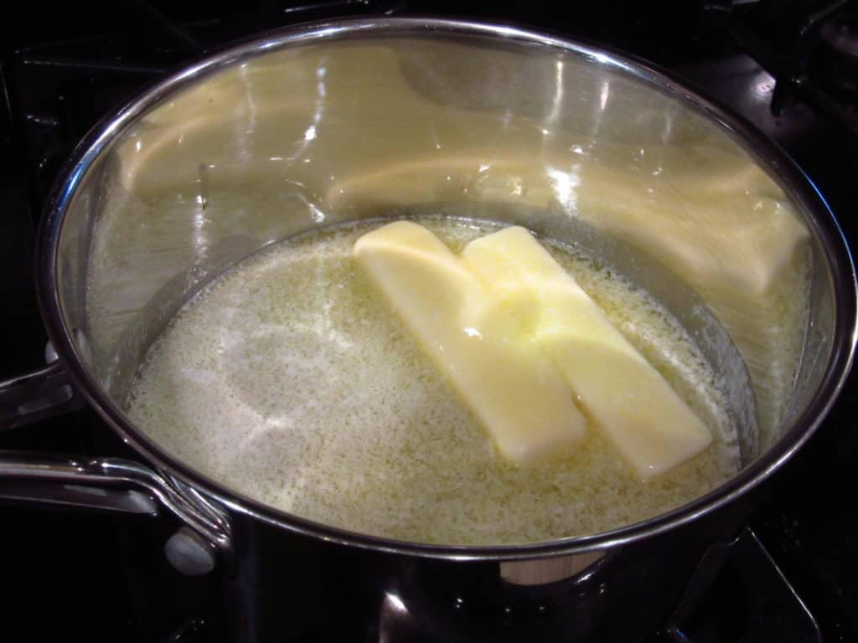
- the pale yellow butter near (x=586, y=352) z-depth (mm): 411
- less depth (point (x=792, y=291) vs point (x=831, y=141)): point (x=792, y=291)
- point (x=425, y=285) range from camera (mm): 427
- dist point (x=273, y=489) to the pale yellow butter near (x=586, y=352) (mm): 97
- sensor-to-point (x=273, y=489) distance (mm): 386
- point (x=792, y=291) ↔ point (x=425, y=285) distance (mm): 106
